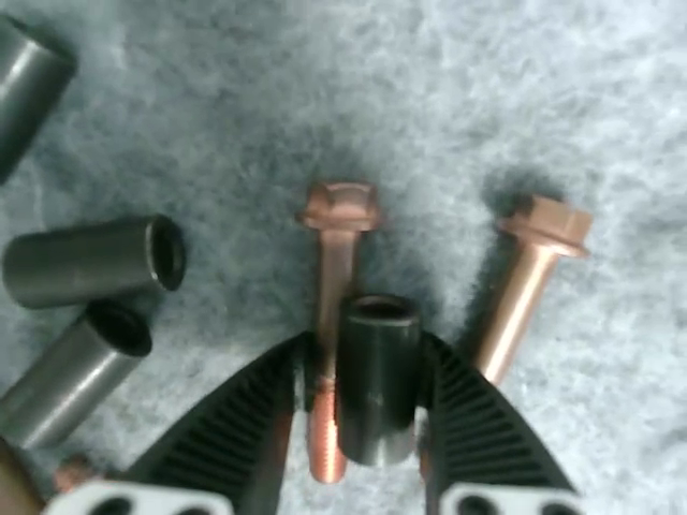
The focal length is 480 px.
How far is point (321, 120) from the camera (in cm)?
10.7
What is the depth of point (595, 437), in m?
0.119
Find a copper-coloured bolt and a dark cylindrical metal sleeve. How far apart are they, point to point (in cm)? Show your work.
Copper-coloured bolt: at (550, 230), depth ≈ 10.1 cm
Dark cylindrical metal sleeve: at (101, 348), depth ≈ 10.4 cm
Difference across the image ≈ 9.8 cm
Depth difference = 10.4 - 10.1 = 0.3 cm
Distance = sqrt(difference across the image^2 + depth difference^2) = sqrt(9.8^2 + 0.3^2) = 9.8 cm
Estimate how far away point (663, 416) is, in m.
0.118
